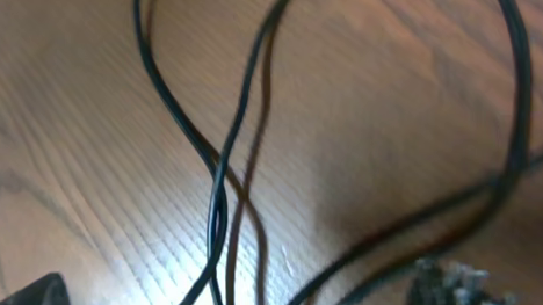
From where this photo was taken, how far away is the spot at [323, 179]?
17.9 centimeters
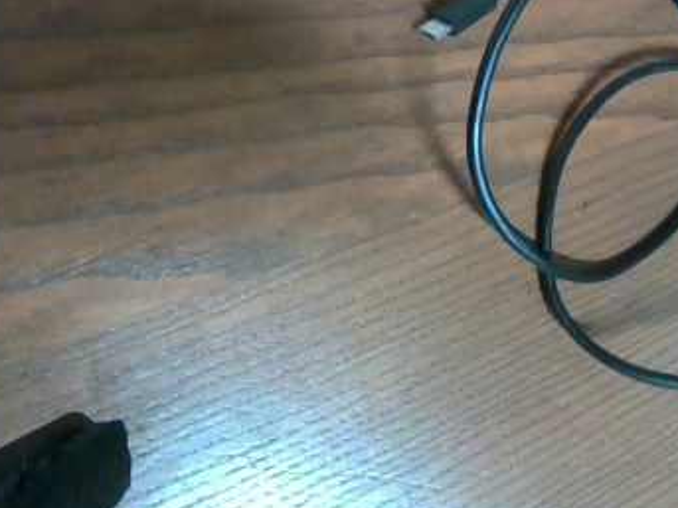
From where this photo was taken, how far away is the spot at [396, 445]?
20.1 centimeters
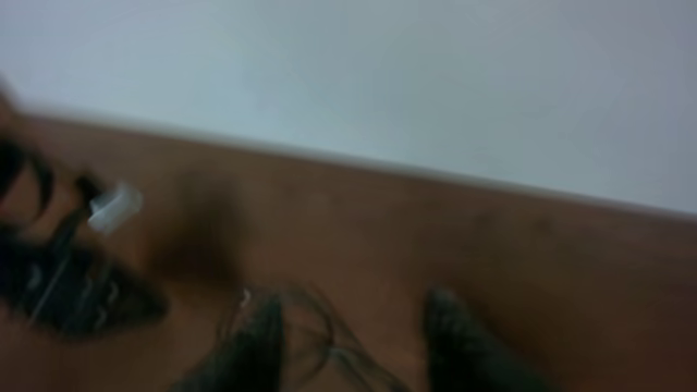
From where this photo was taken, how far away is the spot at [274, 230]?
56.9 centimeters
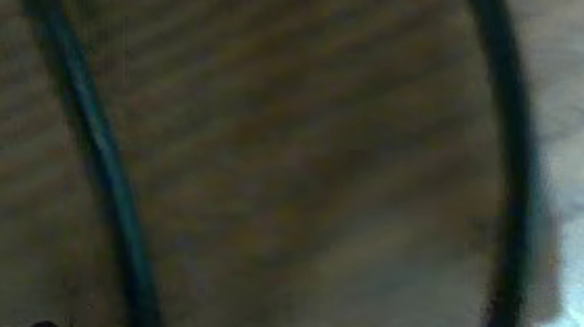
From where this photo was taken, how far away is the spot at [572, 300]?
10.5 centimeters
